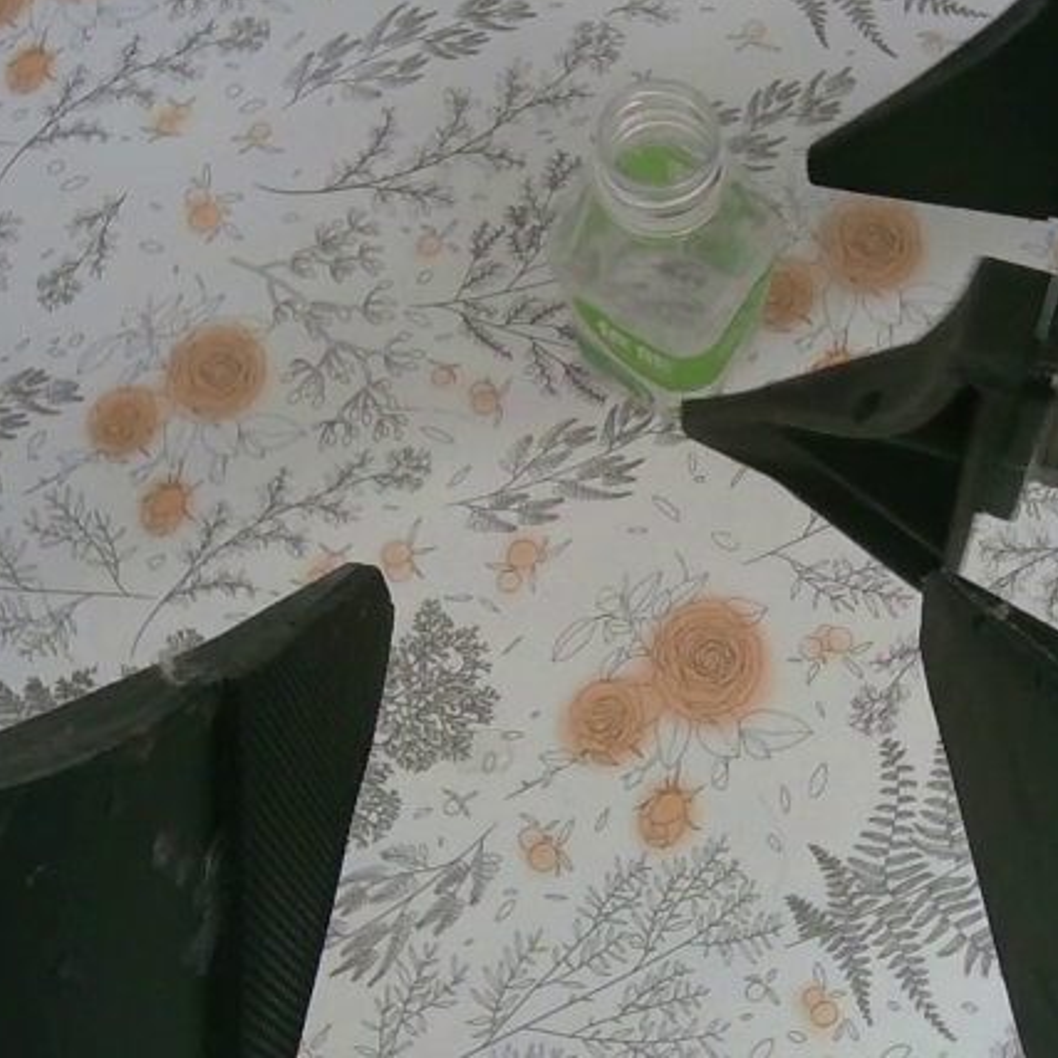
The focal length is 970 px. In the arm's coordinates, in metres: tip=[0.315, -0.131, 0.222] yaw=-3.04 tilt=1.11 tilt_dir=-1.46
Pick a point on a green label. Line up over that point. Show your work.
Green label: pixel (682, 375)
Spot straight below the gripper: (670, 653)
Gap right in the image ≈ 0.005 m
Gap up in the image ≈ 0.079 m
Image right, in the arm's axes = (cos(yaw), sin(yaw)) = (cos(-3.04), sin(-3.04)) = (-0.995, -0.101)
Image up, in the arm's axes = (-sin(yaw), cos(yaw)) = (0.101, -0.995)
Move = gap right × image right + gap up × image up = 0.005 × (-0.995, -0.101) + 0.079 × (0.101, -0.995) = (0.003, -0.079) m
New position = tip + move = (0.315, -0.131) + (0.003, -0.079) = (0.318, -0.210) m
Length of the move = √(0.003² + (-0.079)²) = 0.079 m
Lined up already (within 0.02 m)? 0.079 ≥ 0.02, so no
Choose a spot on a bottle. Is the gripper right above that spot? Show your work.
Bottle: pixel (665, 246)
Spot straight below the gripper: (670, 653)
Gap right in the image ≈ 0.001 m
Gap up in the image ≈ 0.095 m
Image right, in the arm's axes = (cos(yaw), sin(yaw)) = (cos(-3.04), sin(-3.04)) = (-0.995, -0.101)
Image up, in the arm's axes = (-sin(yaw), cos(yaw)) = (0.101, -0.995)
Move = gap right × image right + gap up × image up = 0.001 × (-0.995, -0.101) + 0.095 × (0.101, -0.995) = (0.009, -0.095) m
New position = tip + move = (0.315, -0.131) + (0.009, -0.095) = (0.324, -0.226) m
Length of the move = √(0.009² + (-0.095)²) = 0.095 m
Lined up (within 0.02 m)? 0.095 ≥ 0.02, so no
